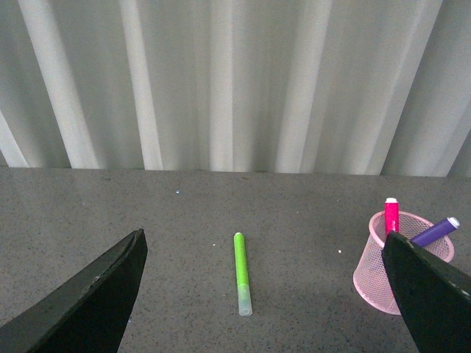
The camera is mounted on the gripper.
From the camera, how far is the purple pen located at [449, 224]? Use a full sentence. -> In camera coordinates, the purple pen located at [449, 224] has a depth of 31.6 cm.
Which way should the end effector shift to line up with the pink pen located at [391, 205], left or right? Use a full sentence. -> In this image, the pink pen located at [391, 205] sits on the gripper's right.
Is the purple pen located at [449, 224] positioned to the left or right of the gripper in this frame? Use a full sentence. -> The purple pen located at [449, 224] lies to the gripper's right.
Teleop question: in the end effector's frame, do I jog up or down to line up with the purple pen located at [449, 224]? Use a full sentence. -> In the tool frame, the vertical direction toward the purple pen located at [449, 224] is down.
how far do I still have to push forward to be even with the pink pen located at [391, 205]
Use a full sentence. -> Along where the gripper points, the separation between its tips and the pink pen located at [391, 205] is 18.8 cm.
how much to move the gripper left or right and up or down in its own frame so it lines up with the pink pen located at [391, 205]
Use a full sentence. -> The alignment correction needed for the pink pen located at [391, 205] in the tool frame is 16.5 cm right and 11.6 cm down.
